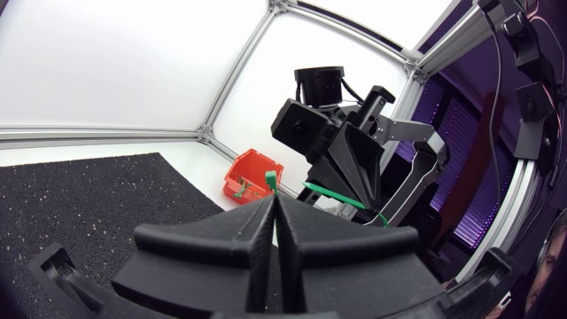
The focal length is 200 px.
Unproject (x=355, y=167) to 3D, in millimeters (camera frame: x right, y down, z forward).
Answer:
(59, 17, 138)

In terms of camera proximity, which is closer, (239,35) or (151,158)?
(151,158)

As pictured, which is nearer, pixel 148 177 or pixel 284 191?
pixel 148 177

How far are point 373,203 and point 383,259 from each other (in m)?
0.092

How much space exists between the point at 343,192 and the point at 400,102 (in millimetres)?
735

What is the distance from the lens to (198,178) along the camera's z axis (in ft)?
1.952

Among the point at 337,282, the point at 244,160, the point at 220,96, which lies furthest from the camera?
the point at 220,96

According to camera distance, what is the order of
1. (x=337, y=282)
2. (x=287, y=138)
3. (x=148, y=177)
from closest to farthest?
1. (x=337, y=282)
2. (x=287, y=138)
3. (x=148, y=177)

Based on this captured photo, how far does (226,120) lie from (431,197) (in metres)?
1.847

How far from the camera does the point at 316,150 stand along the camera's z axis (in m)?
0.199

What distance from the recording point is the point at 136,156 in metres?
0.465

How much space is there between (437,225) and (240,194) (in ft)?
4.914

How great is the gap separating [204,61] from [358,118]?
69.4 cm

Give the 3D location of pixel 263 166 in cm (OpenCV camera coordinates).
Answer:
(-4.4, 8.2, 75.4)

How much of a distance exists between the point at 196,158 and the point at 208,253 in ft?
2.436

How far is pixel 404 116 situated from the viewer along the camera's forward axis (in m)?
0.684

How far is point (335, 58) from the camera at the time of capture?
2.558ft

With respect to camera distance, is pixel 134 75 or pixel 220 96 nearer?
pixel 134 75

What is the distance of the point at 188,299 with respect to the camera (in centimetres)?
3.0

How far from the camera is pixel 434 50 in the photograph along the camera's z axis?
45.6 centimetres

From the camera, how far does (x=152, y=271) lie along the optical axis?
33mm

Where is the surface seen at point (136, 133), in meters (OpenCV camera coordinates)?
(-0.442, -0.036, 0.533)

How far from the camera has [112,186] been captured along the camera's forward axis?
0.312m
